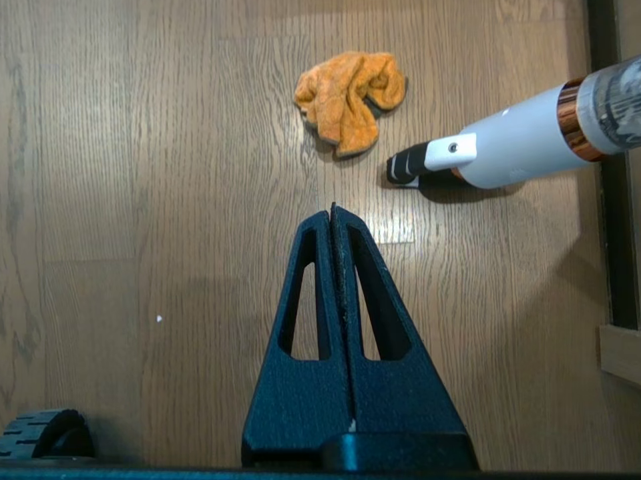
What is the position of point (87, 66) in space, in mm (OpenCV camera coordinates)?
(-325, -242, 574)

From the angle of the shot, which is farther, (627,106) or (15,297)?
(15,297)

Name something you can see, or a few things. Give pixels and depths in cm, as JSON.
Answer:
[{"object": "cloth", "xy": [348, 99], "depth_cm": 53.8}]

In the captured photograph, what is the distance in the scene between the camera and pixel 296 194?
57.5 cm

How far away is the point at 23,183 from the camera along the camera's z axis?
563mm

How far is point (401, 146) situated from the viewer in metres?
0.585

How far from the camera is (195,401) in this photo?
55.7 cm

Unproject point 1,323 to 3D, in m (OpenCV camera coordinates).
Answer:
(-0.437, 0.114, 0.554)

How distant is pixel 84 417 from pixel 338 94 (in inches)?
21.17

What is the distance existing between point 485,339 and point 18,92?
0.723 metres

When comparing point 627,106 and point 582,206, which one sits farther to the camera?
point 582,206

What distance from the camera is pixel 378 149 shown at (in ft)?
1.914

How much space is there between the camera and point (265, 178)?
1.888 feet

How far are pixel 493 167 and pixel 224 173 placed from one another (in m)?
0.333

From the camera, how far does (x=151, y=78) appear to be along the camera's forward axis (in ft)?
1.892

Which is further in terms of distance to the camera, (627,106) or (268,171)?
(268,171)

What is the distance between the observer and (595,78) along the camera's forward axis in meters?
0.361

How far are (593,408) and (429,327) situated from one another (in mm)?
243
